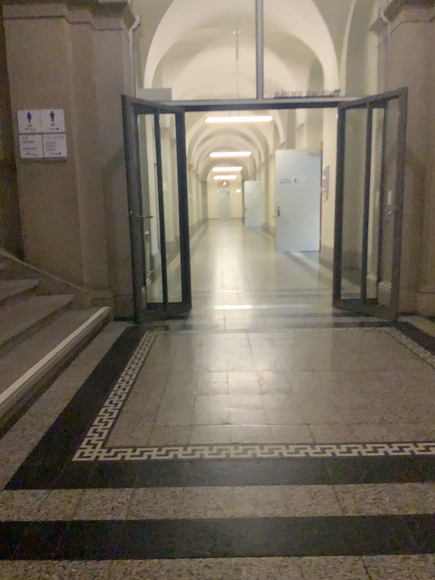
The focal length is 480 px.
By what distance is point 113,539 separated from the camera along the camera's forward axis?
1620mm

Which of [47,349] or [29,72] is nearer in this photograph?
[47,349]

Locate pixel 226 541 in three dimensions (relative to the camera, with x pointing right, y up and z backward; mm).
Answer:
(33, -863, -1606)

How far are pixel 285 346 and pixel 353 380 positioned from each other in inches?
32.5

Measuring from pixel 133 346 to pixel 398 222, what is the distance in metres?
2.78

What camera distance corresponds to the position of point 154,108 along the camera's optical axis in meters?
4.48

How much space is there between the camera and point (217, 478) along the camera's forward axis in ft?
6.51

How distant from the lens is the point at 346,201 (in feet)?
16.4

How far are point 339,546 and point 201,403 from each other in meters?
1.28

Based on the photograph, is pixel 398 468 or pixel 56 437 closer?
pixel 398 468

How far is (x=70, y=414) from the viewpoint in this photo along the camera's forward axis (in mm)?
2631

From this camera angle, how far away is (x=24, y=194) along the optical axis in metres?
4.55

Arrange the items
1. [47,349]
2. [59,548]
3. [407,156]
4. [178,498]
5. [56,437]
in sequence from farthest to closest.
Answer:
[407,156], [47,349], [56,437], [178,498], [59,548]

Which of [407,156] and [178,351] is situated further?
[407,156]

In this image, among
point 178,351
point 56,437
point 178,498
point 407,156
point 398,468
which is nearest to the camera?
point 178,498

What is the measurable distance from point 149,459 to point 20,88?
3.75 meters

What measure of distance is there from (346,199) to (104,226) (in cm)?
250

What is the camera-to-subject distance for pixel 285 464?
2.07 m

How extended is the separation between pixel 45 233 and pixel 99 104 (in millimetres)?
1341

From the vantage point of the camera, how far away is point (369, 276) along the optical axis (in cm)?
487

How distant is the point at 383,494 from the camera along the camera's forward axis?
185 cm

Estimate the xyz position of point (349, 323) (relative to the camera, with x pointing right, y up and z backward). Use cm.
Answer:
(122, -37, -444)

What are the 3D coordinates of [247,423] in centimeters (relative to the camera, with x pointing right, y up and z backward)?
(16, -72, -248)
